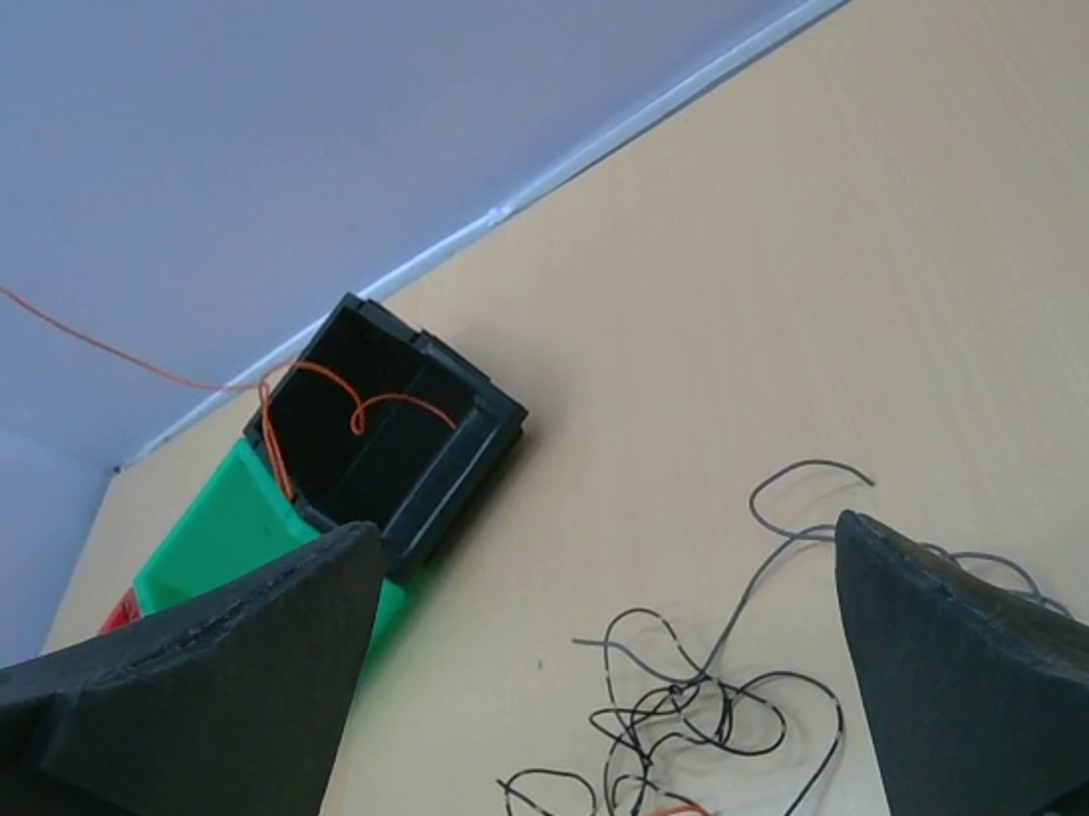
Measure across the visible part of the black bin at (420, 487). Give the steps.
Physical size ≈ 12.2 cm
Edge pixels: (312, 525), (447, 346)
Apparent size = √((447 - 312)² + (525 - 346)²) = 224 px
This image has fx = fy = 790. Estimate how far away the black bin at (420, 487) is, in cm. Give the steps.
Depth = focal length × physical size / apparent size = 790 × 12.2 / 224 = 43.0 cm
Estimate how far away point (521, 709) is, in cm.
37.5
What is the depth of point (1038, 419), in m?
0.296
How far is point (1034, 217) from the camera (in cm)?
33.9
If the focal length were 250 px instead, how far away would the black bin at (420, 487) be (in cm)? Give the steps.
Depth = focal length × physical size / apparent size = 250 × 12.2 / 224 = 13.6 cm
